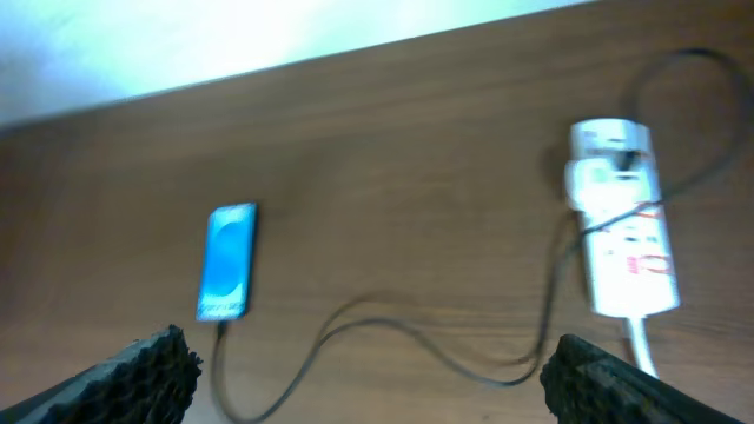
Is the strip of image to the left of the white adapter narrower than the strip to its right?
no
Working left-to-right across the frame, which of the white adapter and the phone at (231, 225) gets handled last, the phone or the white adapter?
the white adapter
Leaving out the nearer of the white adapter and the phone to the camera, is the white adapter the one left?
no
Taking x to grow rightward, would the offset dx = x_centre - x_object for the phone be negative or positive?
positive
